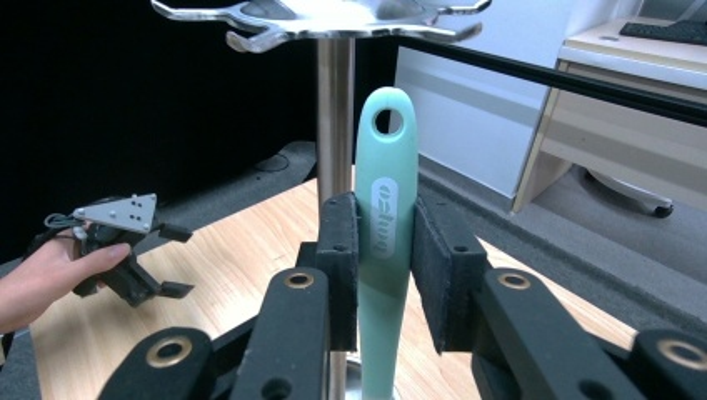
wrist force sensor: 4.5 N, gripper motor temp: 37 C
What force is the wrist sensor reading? 4.5 N
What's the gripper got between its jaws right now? a mint green utensil handle
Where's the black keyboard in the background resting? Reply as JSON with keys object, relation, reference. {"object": "keyboard", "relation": "on", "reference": "desk"}
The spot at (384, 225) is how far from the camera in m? 0.10 m
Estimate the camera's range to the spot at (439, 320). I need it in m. 0.08 m
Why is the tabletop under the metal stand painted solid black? It isn't black, the tabletop is a light wood-grain finish.
